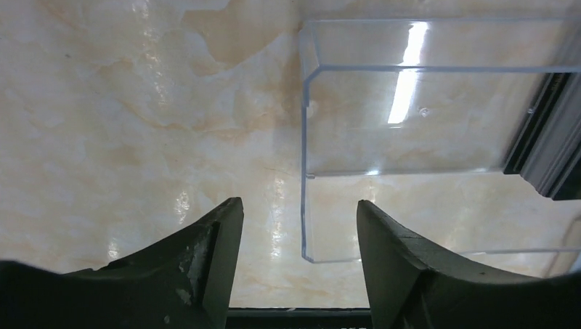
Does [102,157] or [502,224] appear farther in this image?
[502,224]

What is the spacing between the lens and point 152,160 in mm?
188

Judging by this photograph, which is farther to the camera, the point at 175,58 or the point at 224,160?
the point at 224,160

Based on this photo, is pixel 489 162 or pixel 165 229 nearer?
pixel 489 162

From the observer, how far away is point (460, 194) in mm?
209

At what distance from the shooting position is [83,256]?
241 millimetres

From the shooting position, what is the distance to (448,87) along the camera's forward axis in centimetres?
16.2

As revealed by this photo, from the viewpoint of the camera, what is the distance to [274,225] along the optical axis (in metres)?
0.224

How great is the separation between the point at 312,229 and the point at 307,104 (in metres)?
0.100

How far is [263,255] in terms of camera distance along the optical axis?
244 millimetres

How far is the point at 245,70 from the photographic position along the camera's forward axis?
155 millimetres

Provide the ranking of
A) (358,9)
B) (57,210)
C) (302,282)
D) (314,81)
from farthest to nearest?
1. (302,282)
2. (57,210)
3. (314,81)
4. (358,9)

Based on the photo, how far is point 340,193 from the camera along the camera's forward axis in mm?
206

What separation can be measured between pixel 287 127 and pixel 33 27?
0.125 metres

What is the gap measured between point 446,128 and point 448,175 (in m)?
0.037

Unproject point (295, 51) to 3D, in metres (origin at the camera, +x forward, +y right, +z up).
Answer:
(0.150, 0.003, 0.054)

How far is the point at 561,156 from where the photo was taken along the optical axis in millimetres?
157

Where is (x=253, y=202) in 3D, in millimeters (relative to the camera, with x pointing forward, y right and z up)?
(210, -25, -25)

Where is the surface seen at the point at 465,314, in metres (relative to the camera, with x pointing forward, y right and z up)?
(0.052, 0.030, -0.026)

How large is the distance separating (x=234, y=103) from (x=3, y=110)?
0.395ft

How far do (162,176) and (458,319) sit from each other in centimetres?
17.9

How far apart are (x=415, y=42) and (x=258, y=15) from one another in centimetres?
7.4

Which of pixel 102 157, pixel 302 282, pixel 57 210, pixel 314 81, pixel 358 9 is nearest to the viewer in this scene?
pixel 358 9
